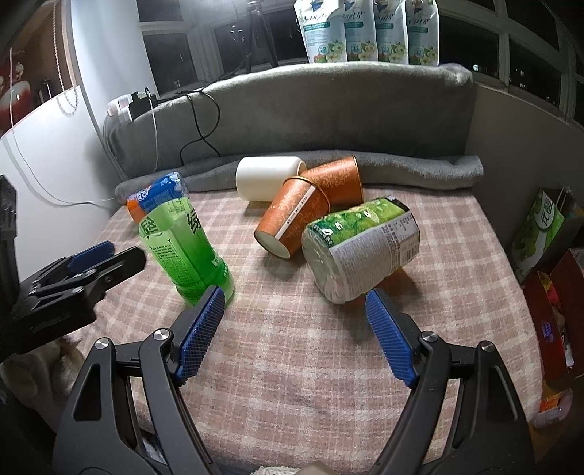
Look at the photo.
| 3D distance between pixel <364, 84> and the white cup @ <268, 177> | 8 inches. |
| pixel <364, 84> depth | 11 inches. |
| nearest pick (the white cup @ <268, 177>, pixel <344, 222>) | Pixel <344, 222>. |
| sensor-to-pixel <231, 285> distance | 9 inches. |
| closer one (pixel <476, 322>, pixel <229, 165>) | Pixel <476, 322>. |
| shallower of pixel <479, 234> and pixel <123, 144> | Pixel <479, 234>. |
